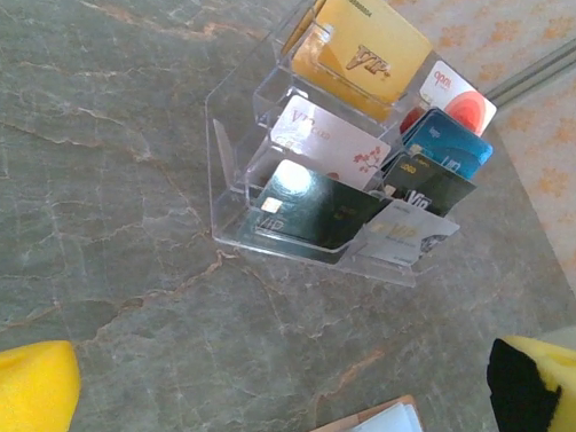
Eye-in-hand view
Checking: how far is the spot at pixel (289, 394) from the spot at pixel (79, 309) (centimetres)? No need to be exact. roughly 12 centimetres
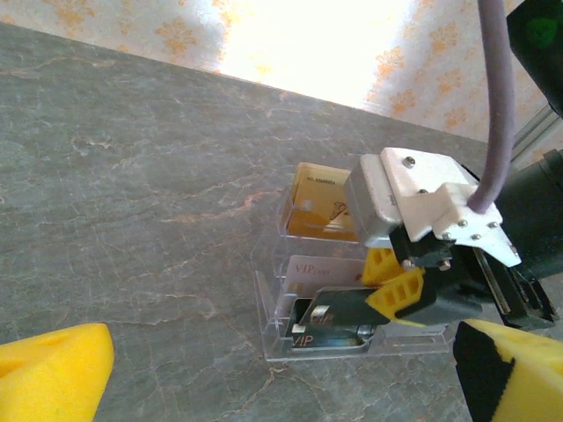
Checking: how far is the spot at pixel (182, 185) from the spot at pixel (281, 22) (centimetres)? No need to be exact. roughly 32 centimetres
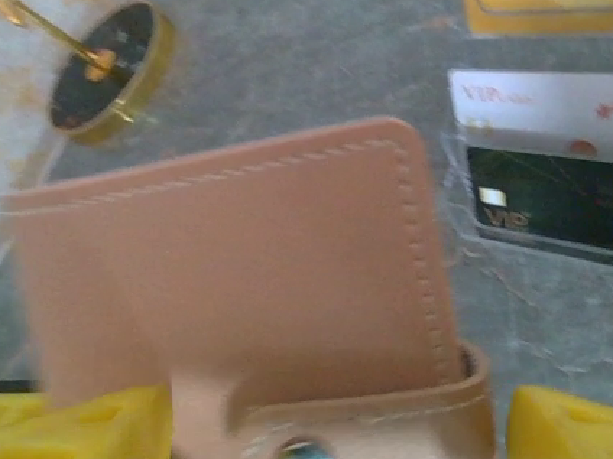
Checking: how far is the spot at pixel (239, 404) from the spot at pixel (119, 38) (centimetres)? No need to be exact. roughly 53 centimetres
